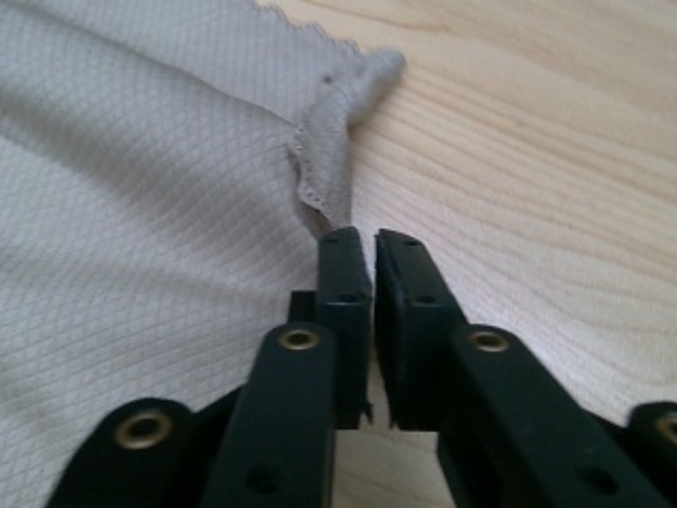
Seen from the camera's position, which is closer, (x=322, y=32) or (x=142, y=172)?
(x=142, y=172)

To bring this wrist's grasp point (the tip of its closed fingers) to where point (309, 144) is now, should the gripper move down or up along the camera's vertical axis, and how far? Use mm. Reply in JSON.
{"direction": "up", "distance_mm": 35}

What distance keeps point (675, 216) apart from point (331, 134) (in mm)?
101

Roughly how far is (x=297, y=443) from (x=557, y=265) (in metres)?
0.10

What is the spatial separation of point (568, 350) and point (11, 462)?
12.6cm

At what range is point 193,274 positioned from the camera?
0.340 feet

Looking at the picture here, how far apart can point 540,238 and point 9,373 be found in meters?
0.13

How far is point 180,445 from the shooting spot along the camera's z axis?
5.6cm

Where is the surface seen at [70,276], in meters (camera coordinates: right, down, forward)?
(-0.060, 0.005, 0.101)

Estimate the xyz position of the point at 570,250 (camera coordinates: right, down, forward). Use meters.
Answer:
(0.063, -0.001, 0.126)

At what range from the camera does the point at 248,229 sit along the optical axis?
0.11 metres

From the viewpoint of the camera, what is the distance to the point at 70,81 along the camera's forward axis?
129mm

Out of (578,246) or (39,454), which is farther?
(578,246)

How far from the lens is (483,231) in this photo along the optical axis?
12.7 centimetres

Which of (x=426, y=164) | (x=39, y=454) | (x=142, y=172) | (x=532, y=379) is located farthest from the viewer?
(x=426, y=164)

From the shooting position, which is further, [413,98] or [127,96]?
[413,98]

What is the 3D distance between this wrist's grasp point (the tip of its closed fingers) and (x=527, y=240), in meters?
0.05

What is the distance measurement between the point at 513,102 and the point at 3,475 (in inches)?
6.33

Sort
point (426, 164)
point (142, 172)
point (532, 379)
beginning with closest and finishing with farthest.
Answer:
point (532, 379)
point (142, 172)
point (426, 164)

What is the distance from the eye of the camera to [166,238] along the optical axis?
4.30 inches

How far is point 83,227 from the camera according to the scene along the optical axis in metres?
0.11

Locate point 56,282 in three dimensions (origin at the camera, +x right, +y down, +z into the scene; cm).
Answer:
(-6.3, 0.6, 10.0)

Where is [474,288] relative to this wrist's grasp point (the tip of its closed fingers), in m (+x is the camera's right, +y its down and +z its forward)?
(0.029, 0.003, 0.008)

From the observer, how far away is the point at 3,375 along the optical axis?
0.306ft

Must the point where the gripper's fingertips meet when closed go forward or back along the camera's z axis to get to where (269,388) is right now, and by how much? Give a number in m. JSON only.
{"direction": "back", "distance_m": 0.052}

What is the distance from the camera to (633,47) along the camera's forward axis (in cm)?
15.6

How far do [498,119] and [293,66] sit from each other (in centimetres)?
6.6
